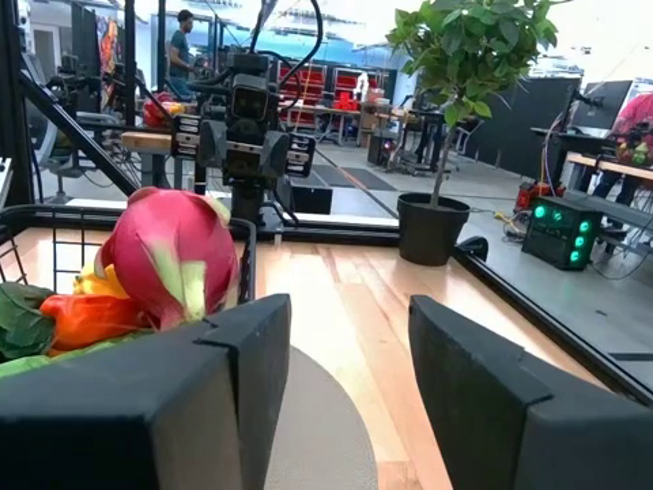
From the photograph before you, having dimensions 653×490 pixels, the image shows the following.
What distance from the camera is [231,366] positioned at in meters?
0.066

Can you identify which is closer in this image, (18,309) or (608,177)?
(18,309)

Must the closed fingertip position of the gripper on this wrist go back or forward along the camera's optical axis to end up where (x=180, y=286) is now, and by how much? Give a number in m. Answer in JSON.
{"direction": "forward", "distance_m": 0.145}

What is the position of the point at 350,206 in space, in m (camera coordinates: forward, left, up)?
(3.479, -0.182, 0.305)

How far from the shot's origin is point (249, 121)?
1.956ft

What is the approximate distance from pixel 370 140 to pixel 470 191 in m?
1.247

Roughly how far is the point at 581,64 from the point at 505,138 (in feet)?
3.332

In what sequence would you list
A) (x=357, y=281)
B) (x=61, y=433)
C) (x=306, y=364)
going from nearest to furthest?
(x=61, y=433)
(x=306, y=364)
(x=357, y=281)

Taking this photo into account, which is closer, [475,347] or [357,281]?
[475,347]

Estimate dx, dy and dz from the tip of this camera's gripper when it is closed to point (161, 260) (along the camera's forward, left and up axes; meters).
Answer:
(0.148, 0.105, 0.009)

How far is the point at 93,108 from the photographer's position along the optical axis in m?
2.495

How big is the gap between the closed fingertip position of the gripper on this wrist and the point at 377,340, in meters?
0.395

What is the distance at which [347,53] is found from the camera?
191.09 inches

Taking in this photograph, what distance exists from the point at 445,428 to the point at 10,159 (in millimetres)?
757

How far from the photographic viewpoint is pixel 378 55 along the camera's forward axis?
4861 mm

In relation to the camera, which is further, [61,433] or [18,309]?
[18,309]

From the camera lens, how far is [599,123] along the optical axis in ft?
12.020

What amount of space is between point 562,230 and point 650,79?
60.92 inches

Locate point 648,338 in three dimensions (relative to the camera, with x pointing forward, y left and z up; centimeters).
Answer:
(245.1, -176.0, -51.1)

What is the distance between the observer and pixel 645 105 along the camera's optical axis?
3413 millimetres

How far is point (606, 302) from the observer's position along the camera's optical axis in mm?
2869

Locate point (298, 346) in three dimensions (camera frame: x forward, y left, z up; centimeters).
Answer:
(45.8, 3.0, -10.5)

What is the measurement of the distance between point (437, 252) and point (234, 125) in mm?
379

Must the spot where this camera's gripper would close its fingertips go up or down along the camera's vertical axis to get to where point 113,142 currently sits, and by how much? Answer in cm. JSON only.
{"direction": "up", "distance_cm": 49.9}

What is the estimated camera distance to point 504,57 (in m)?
0.594

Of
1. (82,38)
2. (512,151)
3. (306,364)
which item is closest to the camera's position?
(306,364)

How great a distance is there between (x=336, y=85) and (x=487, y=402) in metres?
5.215
